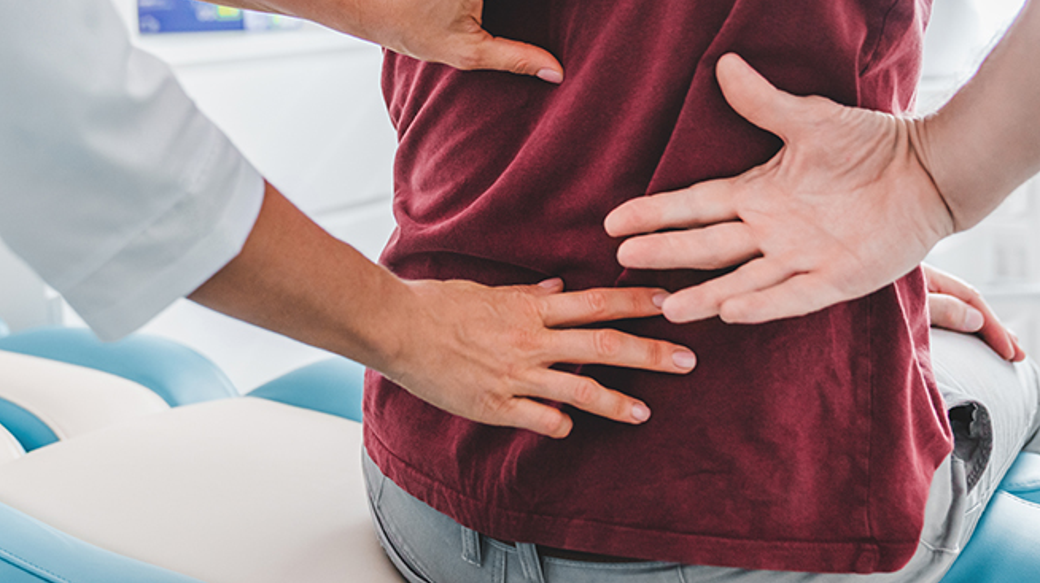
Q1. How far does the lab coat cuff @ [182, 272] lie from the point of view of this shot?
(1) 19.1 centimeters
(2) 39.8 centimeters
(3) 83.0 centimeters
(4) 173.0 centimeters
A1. 3

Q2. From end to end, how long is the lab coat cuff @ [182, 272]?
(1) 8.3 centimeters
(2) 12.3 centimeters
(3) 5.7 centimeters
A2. 2

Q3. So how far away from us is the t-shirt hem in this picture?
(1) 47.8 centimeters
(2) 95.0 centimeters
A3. 2

